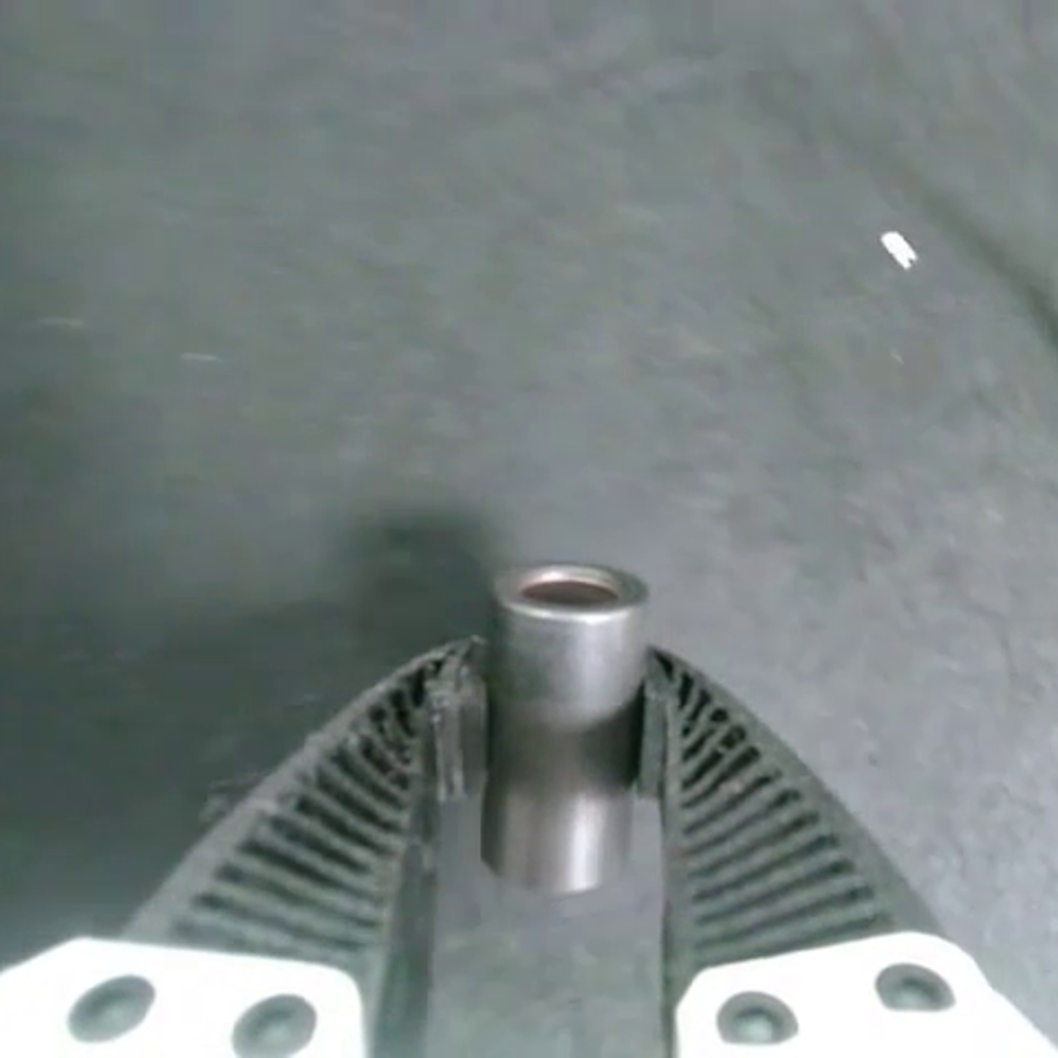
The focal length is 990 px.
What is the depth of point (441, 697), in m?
0.115
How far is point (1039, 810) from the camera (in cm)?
16.0
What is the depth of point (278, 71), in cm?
15.8
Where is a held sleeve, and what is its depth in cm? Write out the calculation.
Location: (567, 739)
Edges: (567, 565), (567, 891)
Size in pixels = 891 - 565 = 326 px
True size: about 4.0 cm
Depth = focal length * true size / size in pixels = 990 * 4.0 / 326 = 12.1 cm
